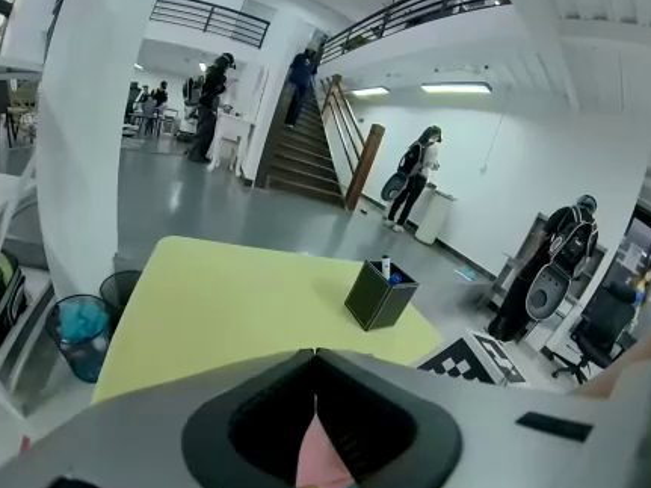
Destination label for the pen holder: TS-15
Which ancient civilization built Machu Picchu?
The Inca
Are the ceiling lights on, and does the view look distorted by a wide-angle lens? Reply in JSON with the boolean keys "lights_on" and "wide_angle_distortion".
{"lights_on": true, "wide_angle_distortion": true}
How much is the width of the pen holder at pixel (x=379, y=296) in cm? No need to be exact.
Approximately 11 centimeters.
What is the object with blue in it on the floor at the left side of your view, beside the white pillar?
It is a waste bin with a blue bag inside.
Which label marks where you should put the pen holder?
The pen holder should go to the place labelled TS-15.
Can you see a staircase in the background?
Yes, there is a staircase with a wooden handrail in the background.
